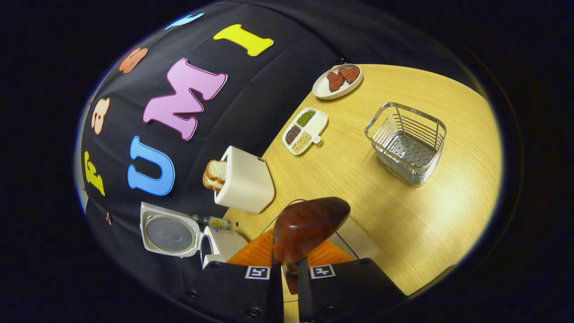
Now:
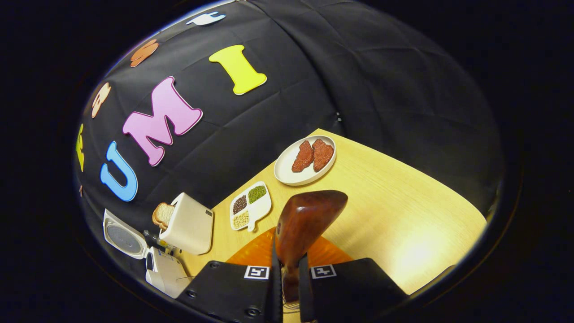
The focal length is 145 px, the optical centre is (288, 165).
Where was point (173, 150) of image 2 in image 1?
[204, 118]
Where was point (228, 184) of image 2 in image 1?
[269, 133]
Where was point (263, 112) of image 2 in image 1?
[281, 65]
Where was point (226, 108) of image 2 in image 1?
[246, 67]
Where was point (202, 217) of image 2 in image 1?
[256, 163]
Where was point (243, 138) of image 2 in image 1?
[270, 88]
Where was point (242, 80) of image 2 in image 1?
[253, 46]
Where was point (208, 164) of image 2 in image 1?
[245, 119]
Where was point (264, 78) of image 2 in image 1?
[271, 41]
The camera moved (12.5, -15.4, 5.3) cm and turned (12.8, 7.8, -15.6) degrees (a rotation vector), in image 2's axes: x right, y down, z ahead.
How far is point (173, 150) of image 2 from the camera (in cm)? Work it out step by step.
Match in image 1: (204, 118)
Lens distortion: too large to triangulate
Depth: about 47.8 cm
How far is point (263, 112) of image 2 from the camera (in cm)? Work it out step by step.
Match in image 1: (281, 65)
Lens distortion: too large to triangulate
Depth: about 59.8 cm
